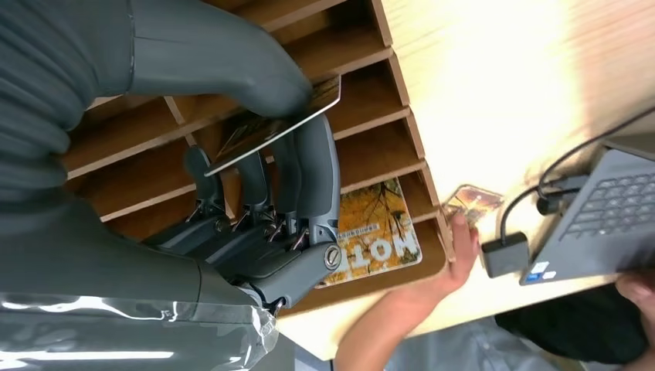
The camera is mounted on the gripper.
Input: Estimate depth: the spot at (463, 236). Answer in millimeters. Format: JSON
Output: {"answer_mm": 376}
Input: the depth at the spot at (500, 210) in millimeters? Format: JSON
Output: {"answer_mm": 382}
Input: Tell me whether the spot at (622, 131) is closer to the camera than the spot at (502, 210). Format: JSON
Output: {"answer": true}
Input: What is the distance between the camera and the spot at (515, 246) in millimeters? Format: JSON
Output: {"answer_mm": 402}
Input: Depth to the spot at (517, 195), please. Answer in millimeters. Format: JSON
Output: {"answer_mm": 368}
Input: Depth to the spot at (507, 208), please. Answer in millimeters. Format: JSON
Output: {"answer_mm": 379}
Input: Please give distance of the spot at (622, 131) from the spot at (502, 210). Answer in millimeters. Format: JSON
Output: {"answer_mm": 129}
